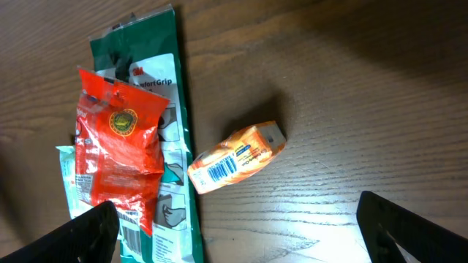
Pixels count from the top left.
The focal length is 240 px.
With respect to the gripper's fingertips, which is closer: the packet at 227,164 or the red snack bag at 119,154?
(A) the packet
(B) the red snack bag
A
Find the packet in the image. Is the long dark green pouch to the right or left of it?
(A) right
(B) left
B
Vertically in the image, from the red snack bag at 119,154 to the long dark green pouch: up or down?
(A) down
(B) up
B
